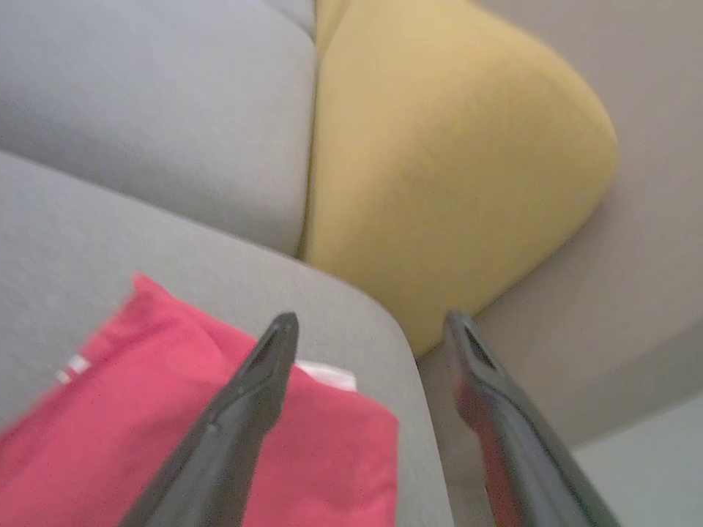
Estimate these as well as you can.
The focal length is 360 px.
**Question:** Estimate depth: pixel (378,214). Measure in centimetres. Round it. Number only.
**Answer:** 49

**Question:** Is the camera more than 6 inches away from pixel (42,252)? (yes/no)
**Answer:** Yes.

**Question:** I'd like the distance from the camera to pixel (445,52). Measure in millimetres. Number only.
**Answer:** 481

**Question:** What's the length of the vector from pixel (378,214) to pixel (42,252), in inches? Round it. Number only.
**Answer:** 14

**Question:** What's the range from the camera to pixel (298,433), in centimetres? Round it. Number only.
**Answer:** 23

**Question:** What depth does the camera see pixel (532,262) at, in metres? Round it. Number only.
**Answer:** 0.54

